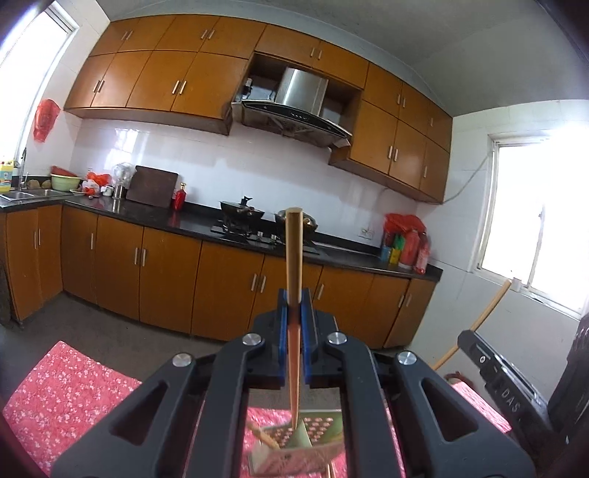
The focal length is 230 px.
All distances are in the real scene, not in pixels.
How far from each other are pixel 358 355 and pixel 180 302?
146.1cm

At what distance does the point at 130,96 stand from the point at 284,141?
134.7 centimetres

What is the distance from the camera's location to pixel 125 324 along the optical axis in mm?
1178

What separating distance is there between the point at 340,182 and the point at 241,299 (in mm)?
1314

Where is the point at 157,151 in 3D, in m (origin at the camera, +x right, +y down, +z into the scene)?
(-1.149, -0.752, 1.557)

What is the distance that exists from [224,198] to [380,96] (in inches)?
61.97

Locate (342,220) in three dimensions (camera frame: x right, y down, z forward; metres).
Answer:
(0.445, -0.179, 2.043)

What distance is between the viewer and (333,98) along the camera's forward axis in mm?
1757

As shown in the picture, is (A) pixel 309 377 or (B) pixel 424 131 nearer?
(A) pixel 309 377

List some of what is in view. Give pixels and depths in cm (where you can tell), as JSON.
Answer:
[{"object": "red floral cloth", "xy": [70, 390]}, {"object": "wooden chopstick", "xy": [293, 257], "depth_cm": 9.7}, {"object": "black counter", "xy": [191, 221]}, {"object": "pale green perforated utensil holder", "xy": [317, 445]}]

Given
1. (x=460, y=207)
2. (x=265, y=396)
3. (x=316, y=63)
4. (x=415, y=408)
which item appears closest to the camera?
(x=415, y=408)

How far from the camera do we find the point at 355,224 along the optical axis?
6.831ft

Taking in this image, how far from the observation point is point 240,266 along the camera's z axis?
1.321 m

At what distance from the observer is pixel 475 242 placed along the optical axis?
1436 millimetres

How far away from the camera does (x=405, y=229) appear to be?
1.915 metres

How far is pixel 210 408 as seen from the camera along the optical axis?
4.5 centimetres

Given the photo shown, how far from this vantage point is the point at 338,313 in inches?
61.06

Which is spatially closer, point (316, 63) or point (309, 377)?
point (309, 377)
